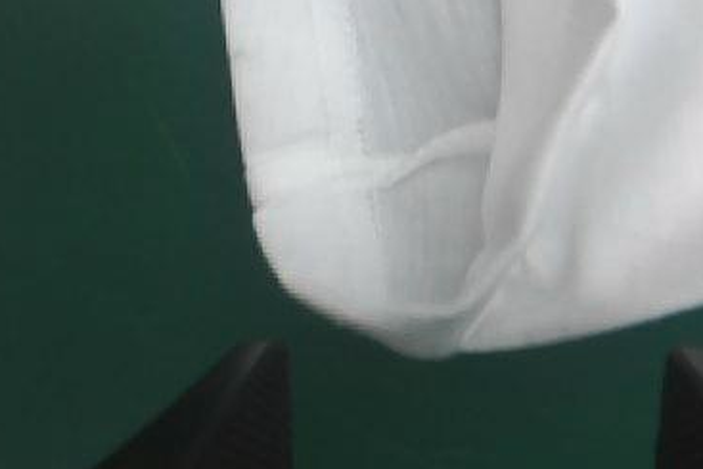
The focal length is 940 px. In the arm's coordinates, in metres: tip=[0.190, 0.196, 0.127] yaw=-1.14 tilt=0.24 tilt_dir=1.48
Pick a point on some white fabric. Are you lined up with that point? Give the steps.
White fabric: at (612, 37)
Going straight down, the gripper lands at: (523, 289)
Offset right in the image ≈ 0.013 m
Offset up in the image ≈ 0.046 m
Image right, in the arm's axes = (cos(yaw), sin(yaw)) = (cos(-1.14), sin(-1.14)) = (0.418, -0.909)
Image up, in the arm's axes = (-sin(yaw), cos(yaw)) = (0.909, 0.418)
Move = offset right * image right + offset up * image up = 0.013 * (0.418, -0.909) + 0.046 * (0.909, 0.418) = (0.047, 0.007) m
New position = tip + move = (0.190, 0.196) + (0.047, 0.007) = (0.237, 0.203) m
Length of the move = sqrt(0.047^2 + 0.007^2) = 0.048 m
Lined up (within 0.02 m)? 0.048 >= 0.02, so no
